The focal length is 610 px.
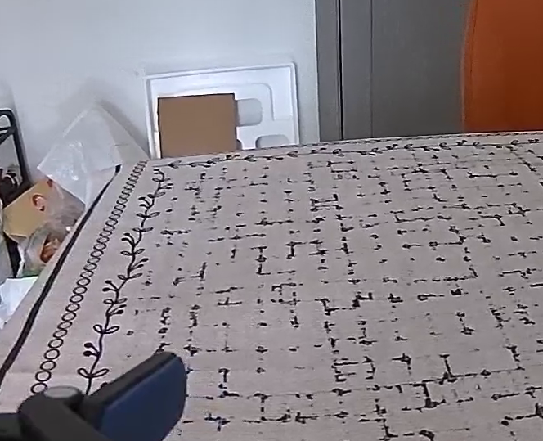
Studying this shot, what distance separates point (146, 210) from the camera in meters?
0.562

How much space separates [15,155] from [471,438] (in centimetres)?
191.4

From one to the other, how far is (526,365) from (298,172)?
0.326 metres

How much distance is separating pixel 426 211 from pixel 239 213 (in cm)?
16.2

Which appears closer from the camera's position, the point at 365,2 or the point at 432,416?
the point at 432,416

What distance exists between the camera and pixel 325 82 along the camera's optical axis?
1831 mm

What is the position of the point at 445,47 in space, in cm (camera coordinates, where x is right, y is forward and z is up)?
(52.5, 177.4, 53.9)

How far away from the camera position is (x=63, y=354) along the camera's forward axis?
381 mm

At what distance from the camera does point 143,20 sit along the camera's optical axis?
1759 millimetres

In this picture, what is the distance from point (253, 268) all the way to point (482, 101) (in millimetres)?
523

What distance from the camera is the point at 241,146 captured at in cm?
190.0

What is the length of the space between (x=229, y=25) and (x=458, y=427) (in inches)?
64.49

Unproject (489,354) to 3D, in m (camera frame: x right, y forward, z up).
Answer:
(0.130, 0.346, -0.082)

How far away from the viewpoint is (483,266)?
1.411ft

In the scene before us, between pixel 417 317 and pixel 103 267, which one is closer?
pixel 417 317

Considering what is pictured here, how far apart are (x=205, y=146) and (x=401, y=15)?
713 mm

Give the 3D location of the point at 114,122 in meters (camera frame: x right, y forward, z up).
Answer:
(-0.481, 1.794, 0.291)

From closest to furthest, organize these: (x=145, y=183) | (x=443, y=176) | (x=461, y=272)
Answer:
(x=461, y=272), (x=443, y=176), (x=145, y=183)

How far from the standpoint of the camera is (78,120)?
1.736m

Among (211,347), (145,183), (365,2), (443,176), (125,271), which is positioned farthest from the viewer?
(365,2)

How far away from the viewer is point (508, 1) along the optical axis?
856 millimetres

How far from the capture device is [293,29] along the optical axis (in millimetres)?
1770

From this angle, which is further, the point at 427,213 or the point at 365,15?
the point at 365,15
